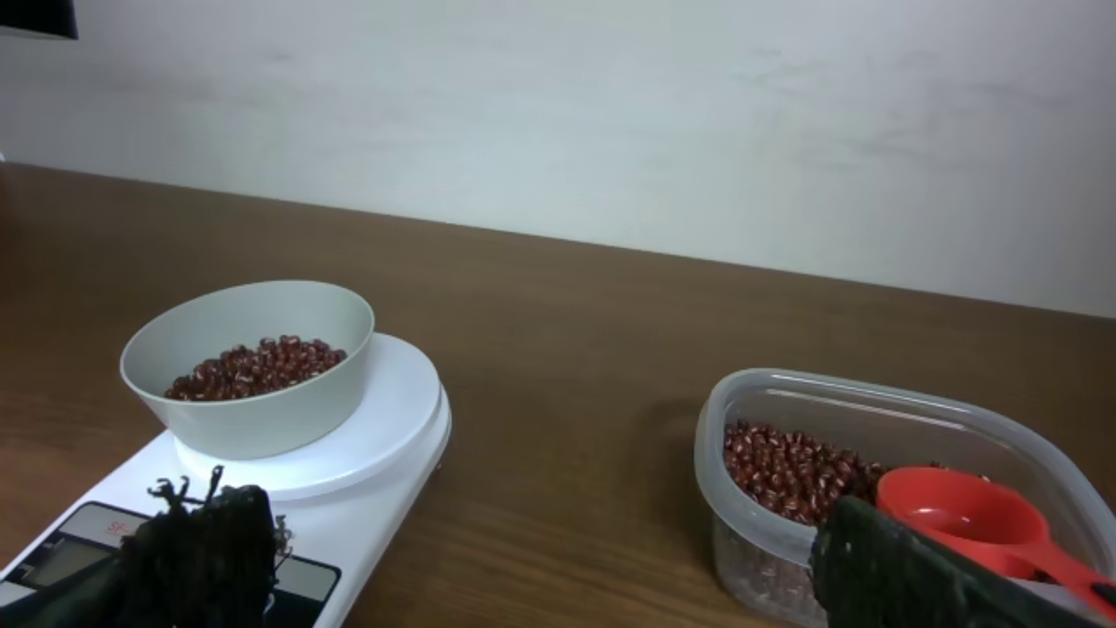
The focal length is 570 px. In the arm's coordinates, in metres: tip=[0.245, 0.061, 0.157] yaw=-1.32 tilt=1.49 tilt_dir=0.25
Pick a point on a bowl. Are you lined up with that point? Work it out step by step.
Bowl: at (244, 377)
Where the gripper would land, going straight down: below the picture
Error right in the picture: about -0.173 m
Error up in the picture: about 0.194 m
Picture right, in the arm's axes = (cos(yaw), sin(yaw)) = (cos(-1.32), sin(-1.32)) = (0.248, -0.969)
Picture up, in the arm's axes = (-sin(yaw), cos(yaw)) = (0.969, 0.248)
Move = error right * picture right + error up * picture up = -0.173 * (0.248, -0.969) + 0.194 * (0.969, 0.248) = (0.145, 0.216) m
New position = tip + move = (0.245, 0.061) + (0.145, 0.216) = (0.390, 0.277) m
Length of the move = sqrt(0.145^2 + 0.216^2) = 0.260 m
Lined up (within 0.02 m)? 0.260 >= 0.02, so no
